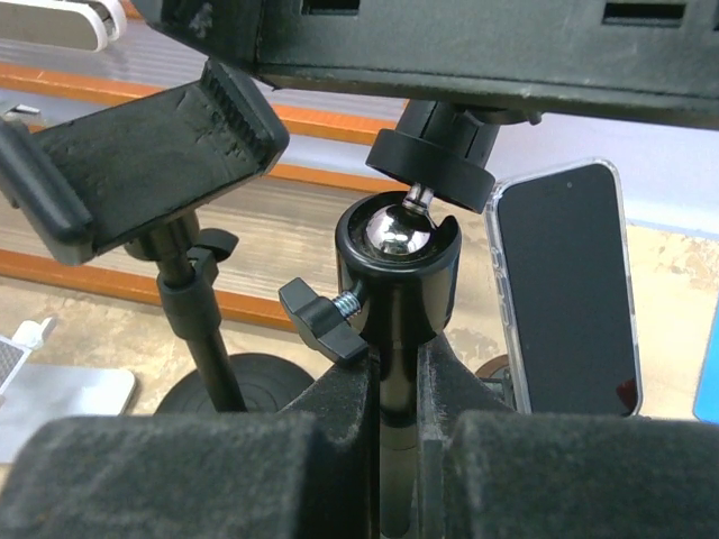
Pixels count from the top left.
How far from the camera would you say the phone stand at (397, 270) is in metres?
approx. 0.097 metres
In this image, which is closer: pixel (282, 235) or pixel (137, 44)?
pixel (137, 44)
Please determine how far apart pixel (383, 216) and the phone stand at (397, 270) are. [metres]
approx. 0.012 metres
How far does pixel (406, 303) lie from the point of view of this shot in metres?
approx. 0.102 metres
